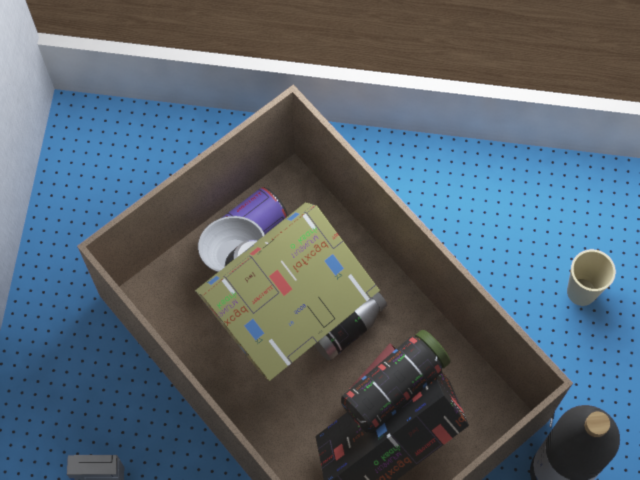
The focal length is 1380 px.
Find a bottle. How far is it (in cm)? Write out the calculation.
Location: (577, 446)
Edge pixels: (550, 433), (602, 468)
Apparent span = √((602 - 550)² + (468 - 433)²) = 63 px
Real span ≈ 8.2 cm
Distance = focal length × real span / apparent span = 1380 × 8.2 / 63 = 179.6 cm
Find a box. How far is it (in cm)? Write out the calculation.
Location: (95, 467)
Edge pixels: (67, 467), (123, 467)
Apparent span = 123 - 67 = 56 px
Real span ≈ 8.3 cm
Distance = focal length × real span / apparent span = 1380 × 8.3 / 56 = 204.5 cm
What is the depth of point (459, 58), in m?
3.39
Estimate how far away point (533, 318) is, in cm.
216.1
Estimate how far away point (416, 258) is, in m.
2.09
